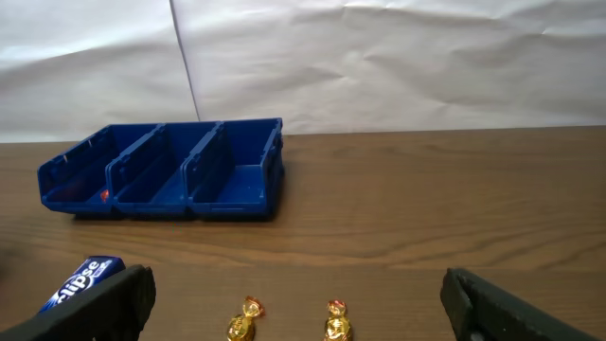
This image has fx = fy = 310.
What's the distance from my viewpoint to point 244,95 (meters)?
Roughly 0.587m.
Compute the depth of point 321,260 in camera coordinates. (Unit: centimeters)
Around 32.9cm.
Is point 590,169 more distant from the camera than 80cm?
no
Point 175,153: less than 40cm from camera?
no
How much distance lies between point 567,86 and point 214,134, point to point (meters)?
Straight line: 0.601m.
